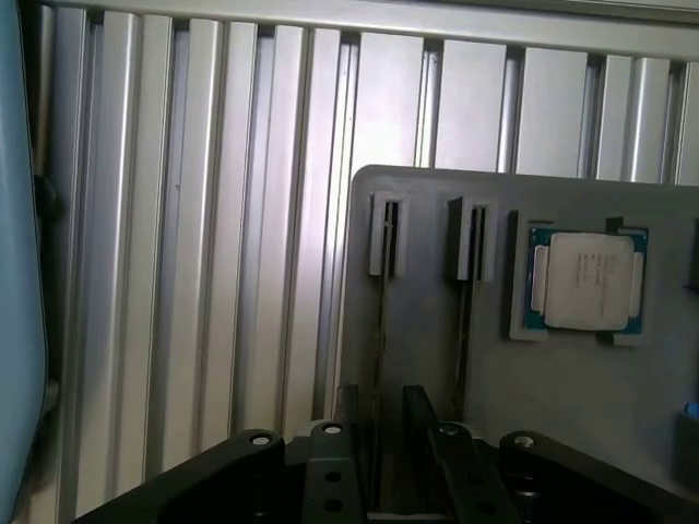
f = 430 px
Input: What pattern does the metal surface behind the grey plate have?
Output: It has long parallel ridges and grooves.
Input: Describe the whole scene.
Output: A grey plate holding a computer processor and two thin upright parts in slots sits on a grooved metal surface. Black gripper fingers reach in from the bottom, and a smooth light blue object runs along the left edge.
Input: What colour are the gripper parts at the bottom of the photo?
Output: Black
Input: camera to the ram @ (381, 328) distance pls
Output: 19.6 centimetres.
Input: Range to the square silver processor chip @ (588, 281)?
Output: 18.7 centimetres.
